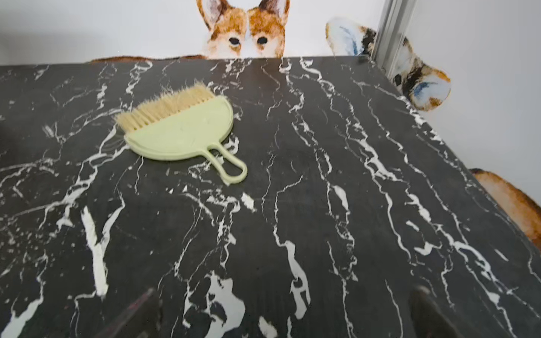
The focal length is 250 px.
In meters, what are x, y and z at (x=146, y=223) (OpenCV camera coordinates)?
(-0.101, 0.041, 0.218)

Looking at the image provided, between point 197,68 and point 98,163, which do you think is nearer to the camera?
point 98,163

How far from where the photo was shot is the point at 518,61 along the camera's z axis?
251 mm

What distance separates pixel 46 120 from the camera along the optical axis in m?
0.306

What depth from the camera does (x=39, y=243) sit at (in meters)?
0.207

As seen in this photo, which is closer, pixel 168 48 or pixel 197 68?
pixel 197 68

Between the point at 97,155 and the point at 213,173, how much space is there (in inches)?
4.75

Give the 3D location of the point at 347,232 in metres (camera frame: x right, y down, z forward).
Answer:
(0.065, 0.049, 0.212)

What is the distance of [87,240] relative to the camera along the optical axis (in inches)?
8.20

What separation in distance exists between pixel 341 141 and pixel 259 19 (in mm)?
255

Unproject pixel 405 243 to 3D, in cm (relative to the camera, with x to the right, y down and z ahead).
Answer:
(11.2, 5.8, 20.5)

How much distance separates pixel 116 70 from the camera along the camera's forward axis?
385 mm

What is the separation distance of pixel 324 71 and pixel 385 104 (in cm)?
11.2

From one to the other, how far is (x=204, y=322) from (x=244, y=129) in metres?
0.186

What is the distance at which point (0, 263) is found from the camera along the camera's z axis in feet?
0.646

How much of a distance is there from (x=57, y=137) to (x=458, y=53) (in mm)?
495

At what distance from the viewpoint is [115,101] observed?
33.0 centimetres

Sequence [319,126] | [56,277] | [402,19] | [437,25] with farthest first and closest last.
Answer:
[402,19], [437,25], [319,126], [56,277]

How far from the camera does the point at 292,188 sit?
0.242 metres

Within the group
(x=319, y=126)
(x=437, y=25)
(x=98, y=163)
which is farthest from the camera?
(x=437, y=25)

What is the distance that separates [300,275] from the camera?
189 millimetres

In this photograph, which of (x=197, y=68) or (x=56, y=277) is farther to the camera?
(x=197, y=68)

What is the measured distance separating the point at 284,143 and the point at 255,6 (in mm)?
248
